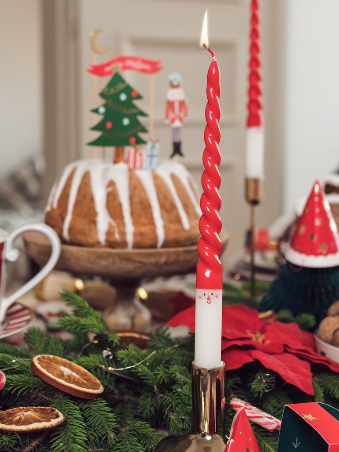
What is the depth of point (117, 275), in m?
0.904
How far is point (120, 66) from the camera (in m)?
1.027
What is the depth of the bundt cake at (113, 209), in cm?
94.1
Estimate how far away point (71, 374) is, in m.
0.639
